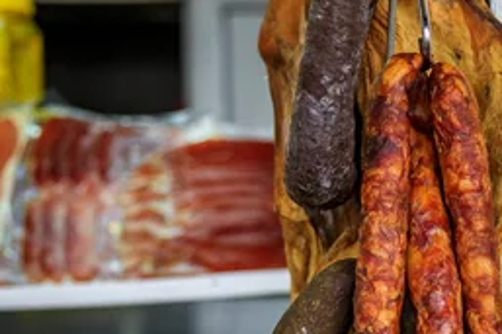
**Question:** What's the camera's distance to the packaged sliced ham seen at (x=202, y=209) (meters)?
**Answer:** around 1.503 meters

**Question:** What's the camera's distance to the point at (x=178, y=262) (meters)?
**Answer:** around 1.491 meters

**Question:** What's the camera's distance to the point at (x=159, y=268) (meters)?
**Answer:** around 1.491 meters

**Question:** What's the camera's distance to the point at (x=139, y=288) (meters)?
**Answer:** around 1.470 meters

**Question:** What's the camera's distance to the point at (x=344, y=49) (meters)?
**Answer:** around 0.862 meters

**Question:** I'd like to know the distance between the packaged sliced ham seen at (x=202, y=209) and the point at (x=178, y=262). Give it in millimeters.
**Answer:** around 52 millimeters

